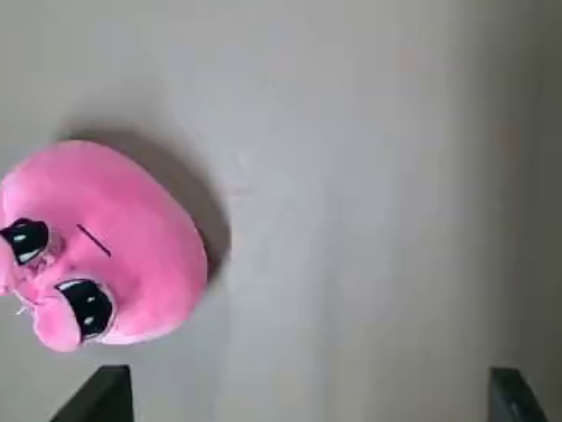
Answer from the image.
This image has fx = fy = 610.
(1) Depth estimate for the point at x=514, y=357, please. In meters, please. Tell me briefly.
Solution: Somewhere near 0.592 m.
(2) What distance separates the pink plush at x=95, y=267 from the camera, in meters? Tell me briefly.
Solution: That's 0.491 m.
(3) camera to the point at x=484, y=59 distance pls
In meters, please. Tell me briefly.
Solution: It's roughly 0.529 m from the lens.
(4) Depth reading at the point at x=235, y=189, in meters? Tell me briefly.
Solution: I'd estimate 0.593 m.
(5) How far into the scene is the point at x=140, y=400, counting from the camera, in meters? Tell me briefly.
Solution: The camera is 0.665 m from the point at x=140, y=400.
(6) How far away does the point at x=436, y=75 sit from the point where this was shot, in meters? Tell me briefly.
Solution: Around 0.539 m.
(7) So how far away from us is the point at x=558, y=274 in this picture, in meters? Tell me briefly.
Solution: Its depth is about 0.566 m.
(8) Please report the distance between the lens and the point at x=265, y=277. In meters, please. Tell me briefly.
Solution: The camera is 0.610 m from the point at x=265, y=277.
